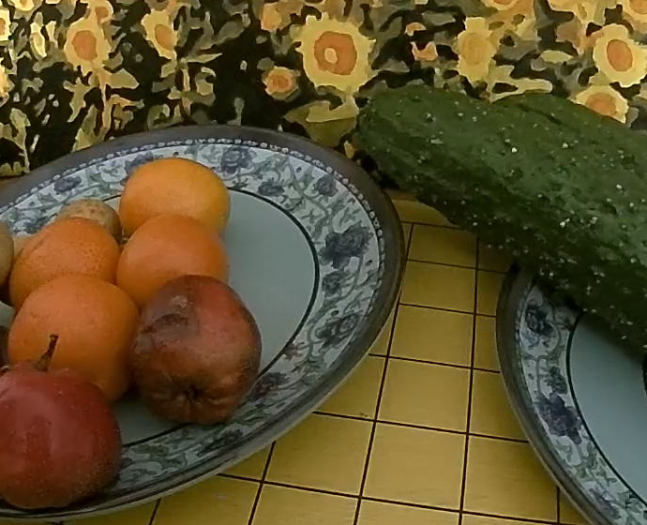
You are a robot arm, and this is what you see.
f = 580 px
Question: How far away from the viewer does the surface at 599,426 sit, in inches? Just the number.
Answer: 5.2

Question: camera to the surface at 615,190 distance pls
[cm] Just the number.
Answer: 13.4

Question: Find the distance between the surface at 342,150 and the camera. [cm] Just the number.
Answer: 23.6

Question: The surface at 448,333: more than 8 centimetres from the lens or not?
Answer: Yes

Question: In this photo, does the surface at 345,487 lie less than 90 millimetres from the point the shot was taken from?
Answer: No

